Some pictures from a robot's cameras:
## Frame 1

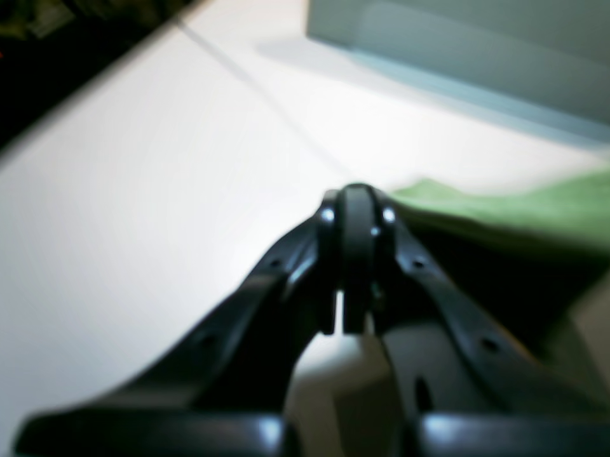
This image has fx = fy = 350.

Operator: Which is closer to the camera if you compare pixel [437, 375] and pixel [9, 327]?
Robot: pixel [437, 375]
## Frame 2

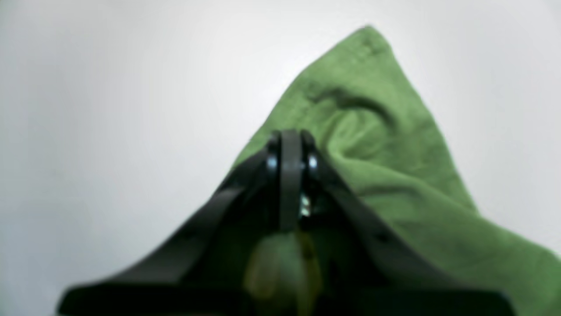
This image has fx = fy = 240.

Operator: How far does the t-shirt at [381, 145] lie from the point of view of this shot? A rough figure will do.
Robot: roughly 12 cm
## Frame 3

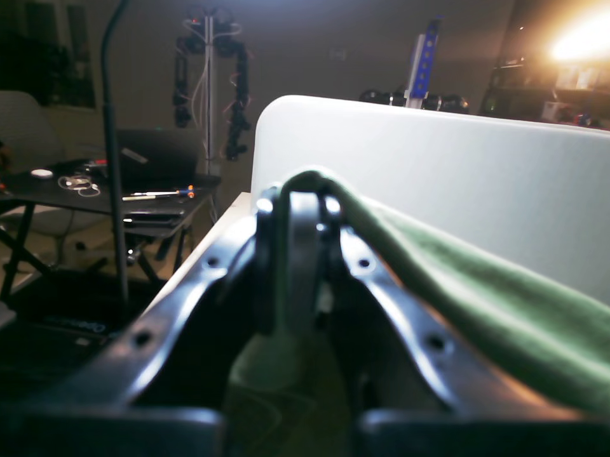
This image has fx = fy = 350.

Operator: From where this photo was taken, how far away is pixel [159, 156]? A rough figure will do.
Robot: roughly 122 cm
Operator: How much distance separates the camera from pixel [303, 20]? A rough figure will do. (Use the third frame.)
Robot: roughly 253 cm
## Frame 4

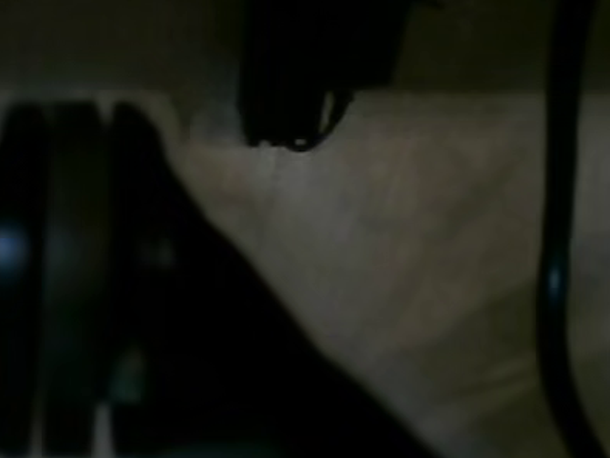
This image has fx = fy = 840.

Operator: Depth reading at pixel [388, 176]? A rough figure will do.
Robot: roughly 75 cm
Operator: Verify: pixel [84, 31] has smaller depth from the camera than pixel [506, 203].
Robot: yes
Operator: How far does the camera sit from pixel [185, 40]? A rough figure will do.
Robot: roughly 65 cm
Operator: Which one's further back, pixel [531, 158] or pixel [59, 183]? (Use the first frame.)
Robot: pixel [531, 158]
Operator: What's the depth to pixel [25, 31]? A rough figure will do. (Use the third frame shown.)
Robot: roughly 260 cm
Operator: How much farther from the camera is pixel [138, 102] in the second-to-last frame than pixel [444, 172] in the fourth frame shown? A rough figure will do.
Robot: 200 cm
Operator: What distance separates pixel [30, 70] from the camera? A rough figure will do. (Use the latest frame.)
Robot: roughly 64 cm
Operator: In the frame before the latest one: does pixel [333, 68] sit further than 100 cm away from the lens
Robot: yes
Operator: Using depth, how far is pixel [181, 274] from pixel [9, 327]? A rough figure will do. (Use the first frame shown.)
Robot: roughly 13 cm
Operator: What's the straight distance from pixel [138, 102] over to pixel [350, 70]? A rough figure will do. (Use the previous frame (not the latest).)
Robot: roughly 171 cm
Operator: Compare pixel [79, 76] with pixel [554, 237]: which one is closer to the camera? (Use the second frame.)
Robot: pixel [554, 237]
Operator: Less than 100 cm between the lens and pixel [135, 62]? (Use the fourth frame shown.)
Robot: yes
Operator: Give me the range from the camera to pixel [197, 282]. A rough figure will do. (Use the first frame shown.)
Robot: roughly 34 cm
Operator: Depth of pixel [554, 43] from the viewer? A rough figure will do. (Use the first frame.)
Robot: roughly 58 cm
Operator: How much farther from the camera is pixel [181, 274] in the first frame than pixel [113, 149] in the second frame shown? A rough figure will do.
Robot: 21 cm
